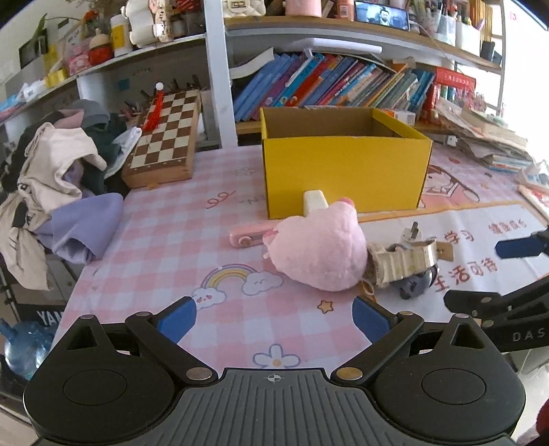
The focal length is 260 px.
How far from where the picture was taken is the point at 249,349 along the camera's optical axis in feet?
0.71

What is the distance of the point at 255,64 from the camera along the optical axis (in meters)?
0.53

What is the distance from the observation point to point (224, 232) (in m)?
0.35

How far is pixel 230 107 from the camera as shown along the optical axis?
55.3cm

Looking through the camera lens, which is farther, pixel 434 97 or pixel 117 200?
pixel 434 97

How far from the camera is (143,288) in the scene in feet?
0.90

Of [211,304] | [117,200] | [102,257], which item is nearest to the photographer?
[211,304]

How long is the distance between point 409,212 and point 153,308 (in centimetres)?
38.2

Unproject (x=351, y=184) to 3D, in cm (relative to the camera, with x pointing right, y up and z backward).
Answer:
(10.5, 7.1, -33.5)

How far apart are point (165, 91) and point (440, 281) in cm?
86.5

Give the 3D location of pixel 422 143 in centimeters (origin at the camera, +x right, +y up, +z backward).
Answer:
(20.4, 12.9, -29.7)

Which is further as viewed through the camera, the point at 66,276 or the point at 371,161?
the point at 66,276

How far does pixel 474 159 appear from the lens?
56.6cm

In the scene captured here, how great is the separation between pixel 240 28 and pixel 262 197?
49.5 centimetres

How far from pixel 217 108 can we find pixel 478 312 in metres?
0.62

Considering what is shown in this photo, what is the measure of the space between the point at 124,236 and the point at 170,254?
109mm

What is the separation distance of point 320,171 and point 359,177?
56 mm

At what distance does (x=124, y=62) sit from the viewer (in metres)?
0.63

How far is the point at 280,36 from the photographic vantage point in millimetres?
644

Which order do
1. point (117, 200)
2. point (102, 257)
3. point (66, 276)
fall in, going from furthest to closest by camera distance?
point (66, 276) > point (117, 200) > point (102, 257)

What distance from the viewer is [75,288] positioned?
0.888 feet

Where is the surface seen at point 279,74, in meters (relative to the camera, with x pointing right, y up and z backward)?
(0.011, 0.433, -0.589)

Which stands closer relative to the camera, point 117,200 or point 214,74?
point 117,200
